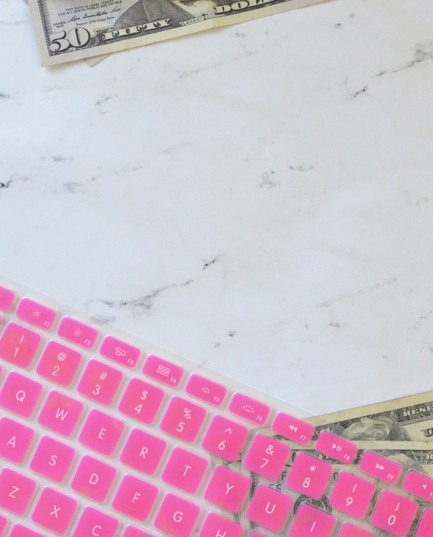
Question: Say how far the '50' numeral on bill at pixel column 69, row 40 is from the pink silicone key at pixel column 269, row 508.
[A] 8.6 in
[B] 3.7 in
[C] 2.4 in
[D] 5.7 in
Answer: A

Question: Calculate the distance from pixel column 277, row 443 to pixel column 132, row 118.
[A] 4.3 in
[B] 3.1 in
[C] 6.1 in
Answer: C

Question: Camera-to-'50' numeral on bill range?
[A] 12.8 in
[B] 21.8 in
[C] 7.5 in
Answer: A

